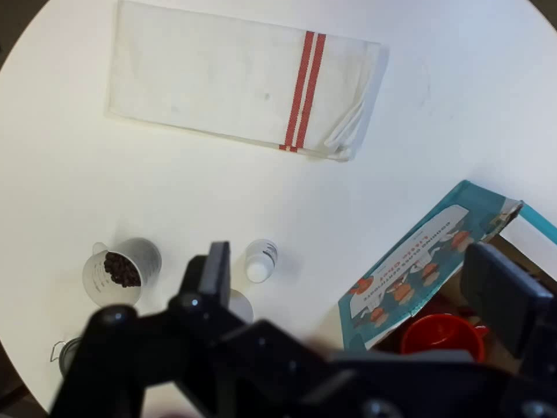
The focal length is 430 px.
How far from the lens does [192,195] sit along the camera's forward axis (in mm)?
579

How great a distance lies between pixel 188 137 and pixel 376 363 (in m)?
0.506

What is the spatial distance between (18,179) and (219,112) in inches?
12.71

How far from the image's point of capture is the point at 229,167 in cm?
56.4

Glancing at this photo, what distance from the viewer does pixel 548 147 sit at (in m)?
0.512

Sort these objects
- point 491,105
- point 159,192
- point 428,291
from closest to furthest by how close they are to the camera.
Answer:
point 428,291 < point 491,105 < point 159,192

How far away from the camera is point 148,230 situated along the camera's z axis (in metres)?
0.599

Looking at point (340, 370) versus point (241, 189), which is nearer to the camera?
point (340, 370)

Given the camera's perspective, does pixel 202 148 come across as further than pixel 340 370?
Yes

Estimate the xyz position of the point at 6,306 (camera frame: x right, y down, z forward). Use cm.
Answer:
(-43.3, 15.5, 66.5)

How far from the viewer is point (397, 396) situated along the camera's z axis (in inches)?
3.36

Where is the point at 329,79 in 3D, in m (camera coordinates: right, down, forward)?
(0.062, -0.159, 0.526)

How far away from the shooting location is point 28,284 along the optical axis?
650 mm

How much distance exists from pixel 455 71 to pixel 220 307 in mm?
493

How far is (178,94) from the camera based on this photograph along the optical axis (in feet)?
1.820

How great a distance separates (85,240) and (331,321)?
1.226ft

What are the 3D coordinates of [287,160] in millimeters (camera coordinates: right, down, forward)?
(11, -63, 553)

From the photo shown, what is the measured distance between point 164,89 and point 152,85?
18 mm

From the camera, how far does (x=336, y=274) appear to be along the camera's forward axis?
0.575 metres

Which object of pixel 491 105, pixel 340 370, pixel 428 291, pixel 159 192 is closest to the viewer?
pixel 340 370

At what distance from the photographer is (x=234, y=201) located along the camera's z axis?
57.3 centimetres

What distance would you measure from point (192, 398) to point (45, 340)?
0.675m
